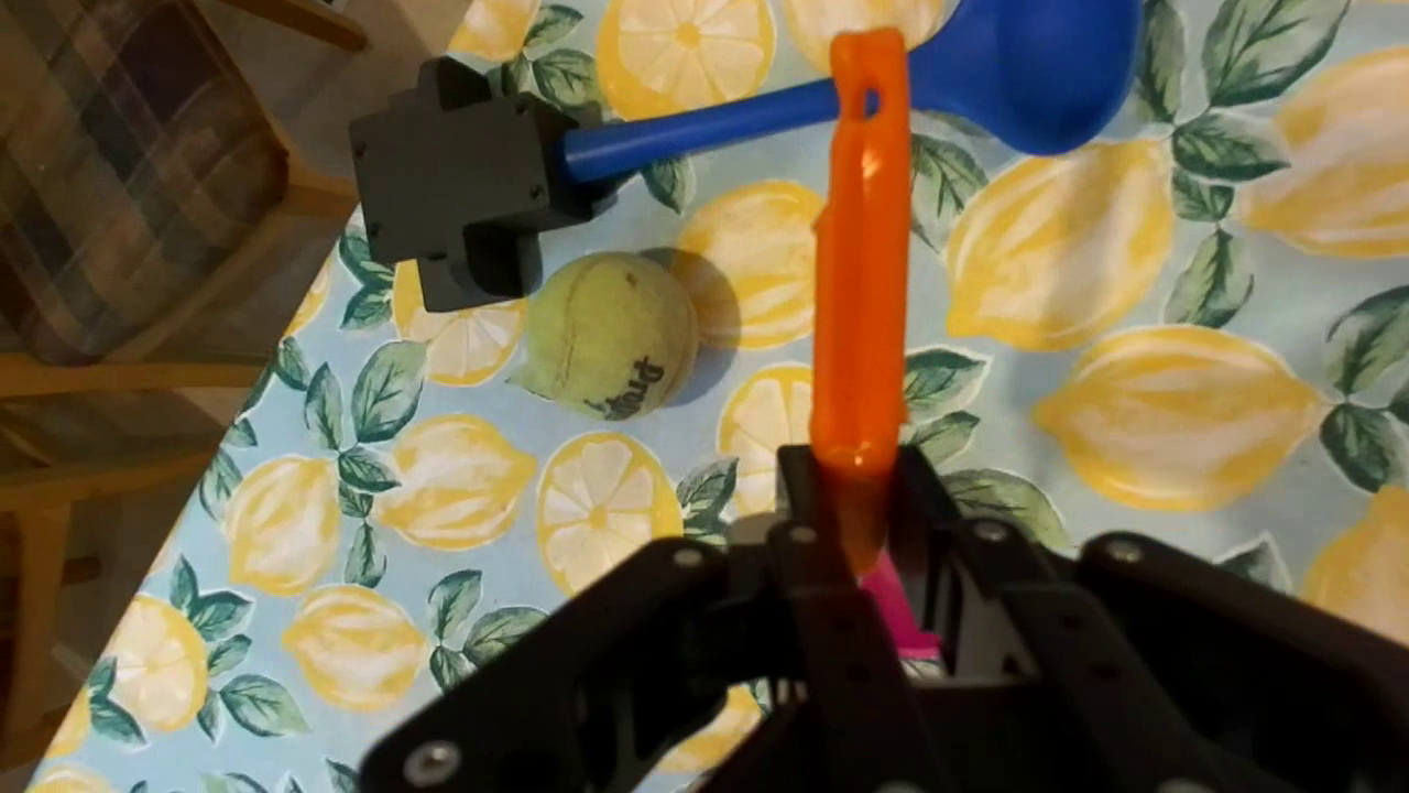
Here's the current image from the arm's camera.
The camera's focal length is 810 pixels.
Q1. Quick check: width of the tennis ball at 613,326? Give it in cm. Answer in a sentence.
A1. Width-wise, the tennis ball at 613,326 comes in at 6 centimetres.

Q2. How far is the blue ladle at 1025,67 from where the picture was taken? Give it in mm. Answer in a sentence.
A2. Measured from the camera, the blue ladle at 1025,67 is 283 millimetres away.

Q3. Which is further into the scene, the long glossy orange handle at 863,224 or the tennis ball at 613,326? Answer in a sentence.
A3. Depth comparison of the long glossy orange handle at 863,224 and the tennis ball at 613,326: the farther is the tennis ball.

